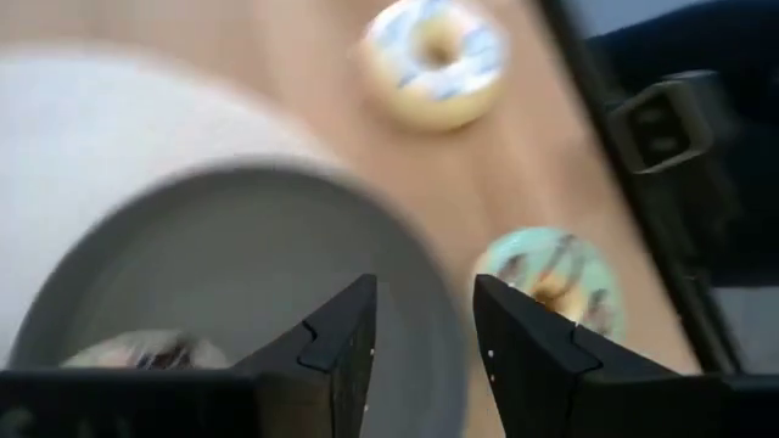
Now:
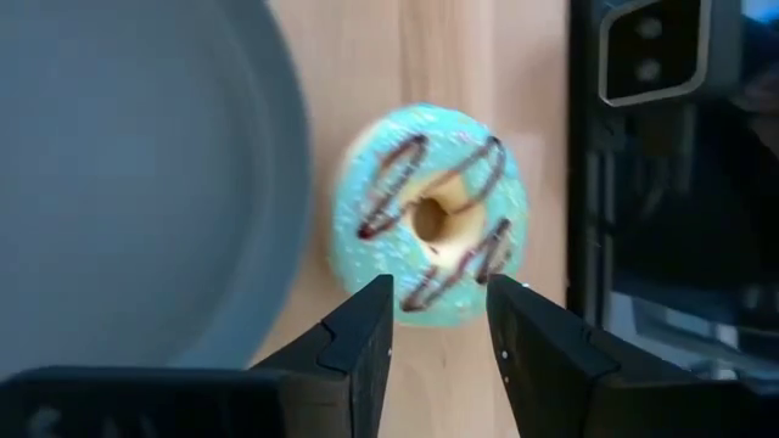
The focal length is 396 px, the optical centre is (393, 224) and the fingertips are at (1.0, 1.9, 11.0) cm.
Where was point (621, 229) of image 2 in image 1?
[706, 258]
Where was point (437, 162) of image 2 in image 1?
[533, 269]
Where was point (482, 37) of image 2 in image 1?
[528, 163]
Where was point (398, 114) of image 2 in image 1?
[493, 246]
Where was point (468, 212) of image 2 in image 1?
[569, 293]
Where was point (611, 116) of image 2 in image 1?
[654, 181]
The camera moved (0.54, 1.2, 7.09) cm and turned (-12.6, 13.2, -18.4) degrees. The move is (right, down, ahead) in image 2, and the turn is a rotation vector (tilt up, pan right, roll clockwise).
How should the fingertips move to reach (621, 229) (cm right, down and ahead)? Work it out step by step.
Match in image 1: (706, 258)
Lens distortion: small
Corrected for the turn = (706, 258) rotated by (12.6, -13.2, 18.4) degrees = (567, 243)
Disparity in x = 567 - 621 = -54 px
Pixels from centre = 567 - 393 = 174 px
Depth = (focal length × move right - pixels from centre × move ahead) / disparity = (396 × 0.54 - 174 × 7.09) / (-54) = (213.84 - 1233.66) / (-54) = -1019.82 / (-54) = 18.9 cm
Right of the camera = (x - centre x) × depth / focal length = (621 - 393) × 18.9 / 396 = 10.9 cm
Down from the camera = (y - centre y) × depth / focal length = (229 - 224) × 18.9 / 396 = 0.2 cm
From the fingertips = (right, down, depth) - fingertips = (10.9, 0.2, 18.9) - (1.0, 1.9, 11.0) = (9.9, -1.7, 7.9) cm
Is that point where the fingertips would close? no
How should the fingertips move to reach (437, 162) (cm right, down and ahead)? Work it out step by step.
Match in image 1: (533, 269)
Lens distortion: small
Corrected for the turn = (533, 269) rotated by (12.6, -13.2, 18.4) degrees = (430, 208)
Disparity in y = 208 - 162 = 46 px
Pixels from centre = 208 - 224 = -16 px
Depth = (focal length × move down - pixels from centre × move ahead) / disparity = (396 × 1.2 - (-16) × 7.09) / 46 = (475.2 - (-113.44)) / 46 = 588.64 / 46 = 12.8 cm
Right of the camera = (x - centre x) × depth / focal length = (437 - 393) × 12.8 / 396 = 1.4 cm
Down from the camera = (y - centre y) × depth / focal length = (162 - 224) × 12.8 / 396 = -2.0 cm
From the fingertips = (right, down, depth) - fingertips = (1.4, -2.0, 12.8) - (1.0, 1.9, 11.0) = (0.4, -3.9, 1.8) cm
Is that point where the fingertips would close? no
